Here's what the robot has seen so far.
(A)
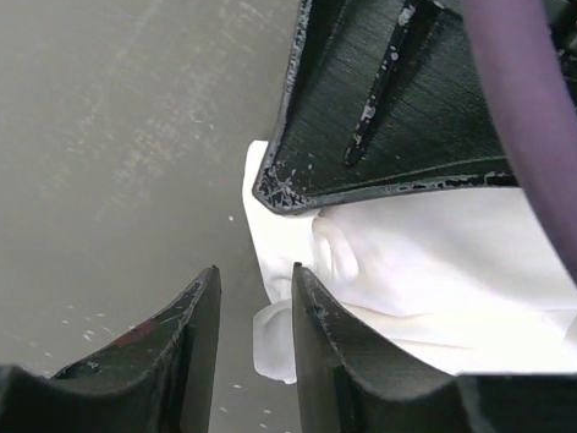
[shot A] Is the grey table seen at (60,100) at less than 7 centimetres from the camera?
no
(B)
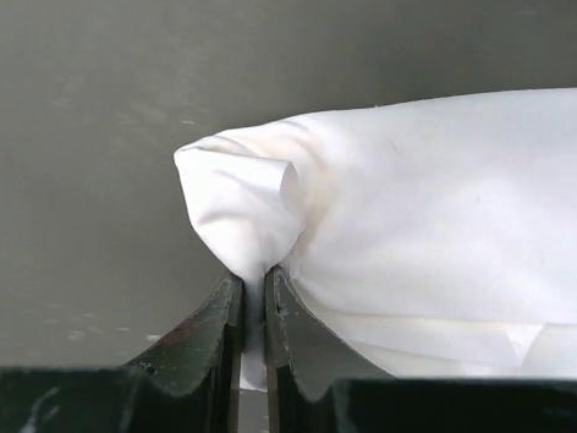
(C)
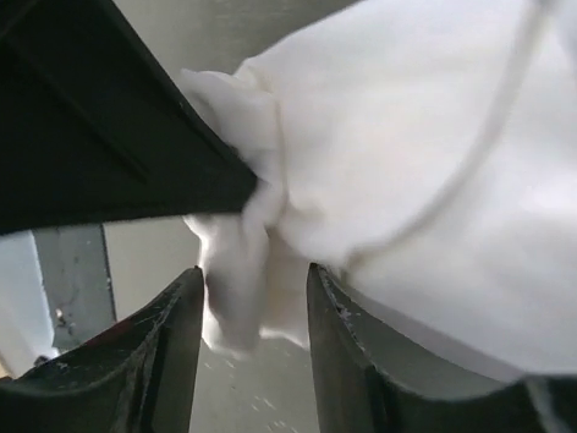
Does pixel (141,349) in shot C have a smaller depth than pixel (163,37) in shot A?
yes
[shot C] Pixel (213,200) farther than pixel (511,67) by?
around 4.0 centimetres
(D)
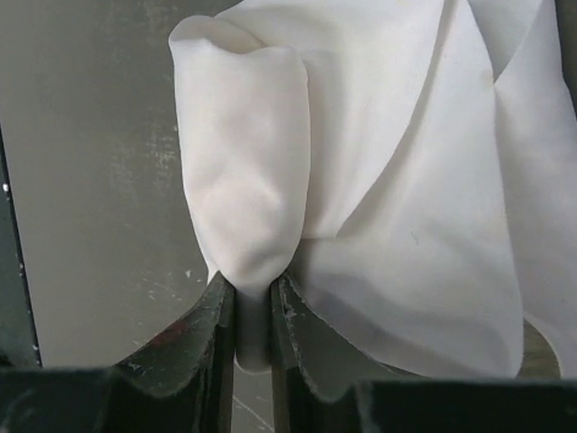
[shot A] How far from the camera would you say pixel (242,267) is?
around 17.3 centimetres
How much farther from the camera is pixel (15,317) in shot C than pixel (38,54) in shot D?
28.0 centimetres
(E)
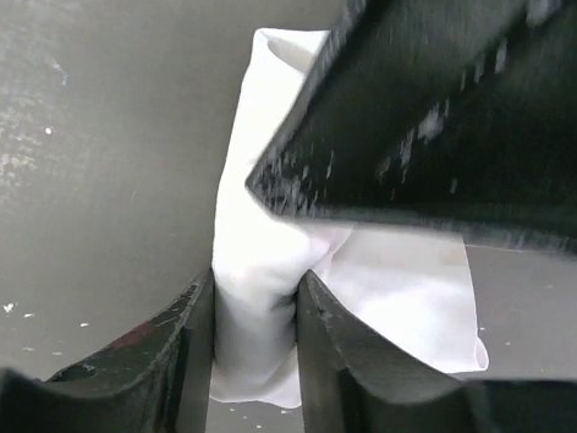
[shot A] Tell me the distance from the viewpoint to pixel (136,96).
around 15.9 centimetres
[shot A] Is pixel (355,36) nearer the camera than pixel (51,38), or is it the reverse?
pixel (355,36)
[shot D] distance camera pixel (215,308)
around 10.6 centimetres
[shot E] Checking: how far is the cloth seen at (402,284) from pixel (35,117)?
around 12.7 centimetres
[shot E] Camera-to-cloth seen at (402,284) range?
around 17.0 centimetres
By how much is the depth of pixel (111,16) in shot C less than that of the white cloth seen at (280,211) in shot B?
2.6 centimetres
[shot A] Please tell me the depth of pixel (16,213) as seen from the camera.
around 17.1 centimetres
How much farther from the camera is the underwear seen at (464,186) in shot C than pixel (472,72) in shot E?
3.9 centimetres
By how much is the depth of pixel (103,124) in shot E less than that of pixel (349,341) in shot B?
2.8 centimetres
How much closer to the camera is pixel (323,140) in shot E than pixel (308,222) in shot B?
4.2 centimetres
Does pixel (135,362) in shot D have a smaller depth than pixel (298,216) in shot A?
yes
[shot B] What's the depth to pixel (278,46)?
around 13.0 centimetres
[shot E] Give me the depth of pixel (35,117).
around 12.2 centimetres
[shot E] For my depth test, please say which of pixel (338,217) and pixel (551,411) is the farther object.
pixel (338,217)
